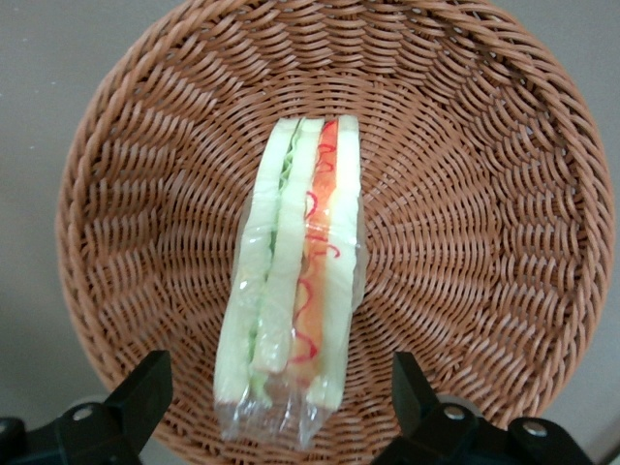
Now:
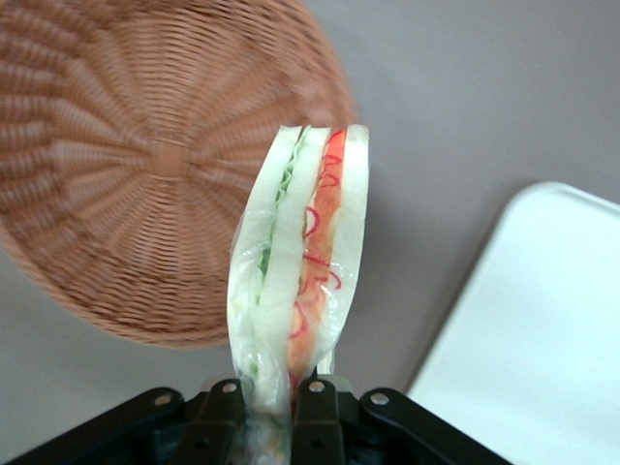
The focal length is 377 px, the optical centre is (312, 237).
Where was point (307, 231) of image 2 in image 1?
moved
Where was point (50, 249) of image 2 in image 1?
[124, 315]
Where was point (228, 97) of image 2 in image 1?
[425, 201]
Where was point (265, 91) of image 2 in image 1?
[470, 210]
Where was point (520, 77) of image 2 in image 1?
out of view
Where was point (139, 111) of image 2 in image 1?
hidden
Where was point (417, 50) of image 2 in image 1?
out of view
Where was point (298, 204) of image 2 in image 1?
moved
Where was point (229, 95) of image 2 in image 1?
[427, 200]
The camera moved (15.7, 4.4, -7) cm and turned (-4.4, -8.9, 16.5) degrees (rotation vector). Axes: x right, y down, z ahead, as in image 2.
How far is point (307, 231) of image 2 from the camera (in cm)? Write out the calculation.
Same point in image 1: it moved, so can't triangulate
Depth by eye ~ 14.3 cm
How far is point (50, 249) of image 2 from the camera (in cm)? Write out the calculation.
Same point in image 1: (124, 315)
Lens distortion: small
Corrected for the turn = (124, 315) rotated by (4.4, 8.9, -16.5) degrees = (217, 320)
Disparity in x = 217 - 50 = 167 px
Pixels from centre = 217 - 312 = -95 px
Depth = (focal length * move right - pixels from centre * move ahead) / disparity = (377 * 15.7 - (-95) * (-7)) / 167 = (5918.9 - 665) / 167 = 5253.9 / 167 = 31.5 cm
